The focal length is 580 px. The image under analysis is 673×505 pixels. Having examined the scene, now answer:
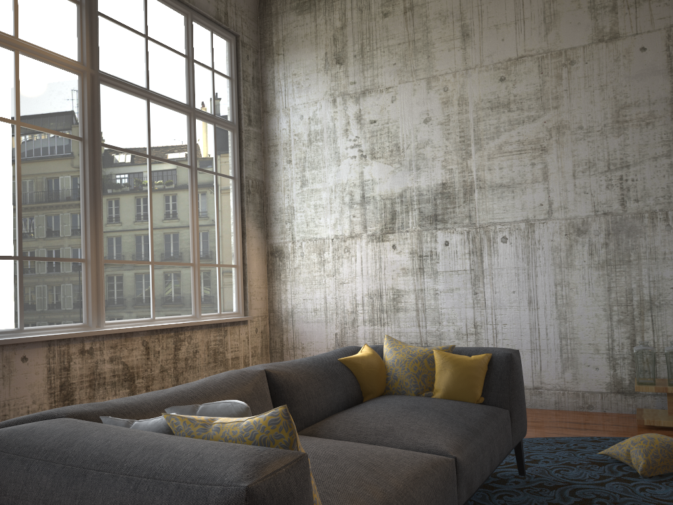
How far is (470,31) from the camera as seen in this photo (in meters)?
6.12

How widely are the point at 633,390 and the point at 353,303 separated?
2.96m

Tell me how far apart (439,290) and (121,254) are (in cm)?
321

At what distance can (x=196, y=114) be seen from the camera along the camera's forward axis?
629 cm

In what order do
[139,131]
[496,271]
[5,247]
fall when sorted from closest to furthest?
1. [5,247]
2. [139,131]
3. [496,271]

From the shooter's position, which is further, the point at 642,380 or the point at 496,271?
the point at 496,271

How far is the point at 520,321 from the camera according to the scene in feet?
19.2

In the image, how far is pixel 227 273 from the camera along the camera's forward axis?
6.66 m

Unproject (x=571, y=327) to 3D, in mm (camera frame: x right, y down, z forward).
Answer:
(2269, 539, 5626)

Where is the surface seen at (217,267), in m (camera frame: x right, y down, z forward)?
(-1.33, -0.04, 6.51)

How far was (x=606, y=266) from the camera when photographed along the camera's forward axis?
5494mm

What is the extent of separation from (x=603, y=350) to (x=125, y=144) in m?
4.87

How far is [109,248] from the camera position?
519 centimetres

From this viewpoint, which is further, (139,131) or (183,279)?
(183,279)

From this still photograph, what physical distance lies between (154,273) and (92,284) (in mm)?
751

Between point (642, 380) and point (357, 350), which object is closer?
point (357, 350)

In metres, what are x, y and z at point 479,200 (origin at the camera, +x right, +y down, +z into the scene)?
(1.49, -0.74, 6.05)

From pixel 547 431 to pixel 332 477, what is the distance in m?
3.37

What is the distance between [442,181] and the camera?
6235 millimetres

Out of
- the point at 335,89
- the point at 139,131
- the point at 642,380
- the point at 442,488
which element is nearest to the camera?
the point at 442,488

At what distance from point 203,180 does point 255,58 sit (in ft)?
6.38

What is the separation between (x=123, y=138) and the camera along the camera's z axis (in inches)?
212

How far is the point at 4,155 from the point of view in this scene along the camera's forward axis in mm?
4360
